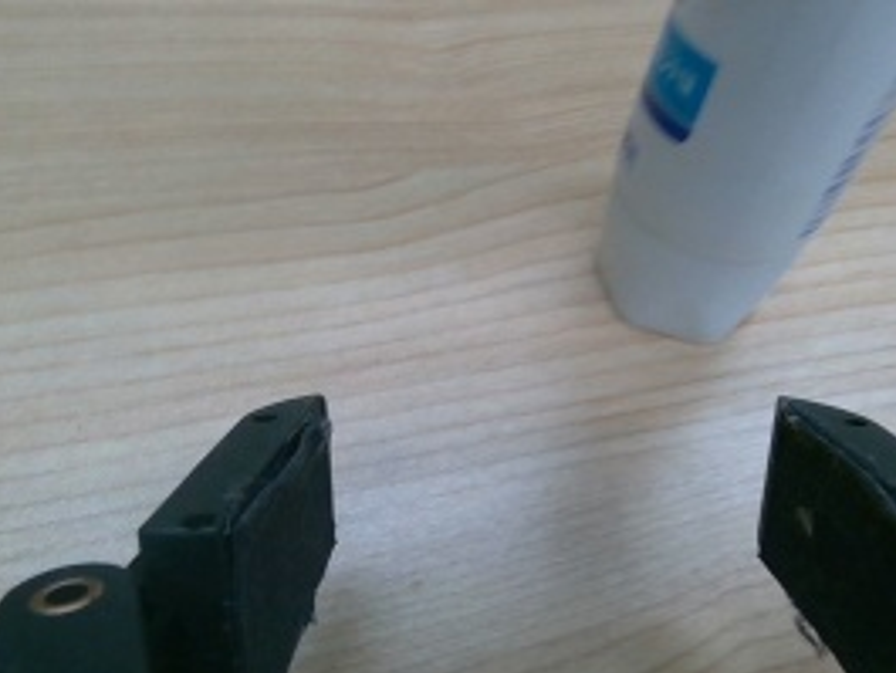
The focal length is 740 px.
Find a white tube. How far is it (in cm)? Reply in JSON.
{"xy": [775, 79], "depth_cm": 9.9}
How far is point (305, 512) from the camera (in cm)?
8.7
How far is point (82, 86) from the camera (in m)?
0.17
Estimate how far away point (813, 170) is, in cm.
10.9
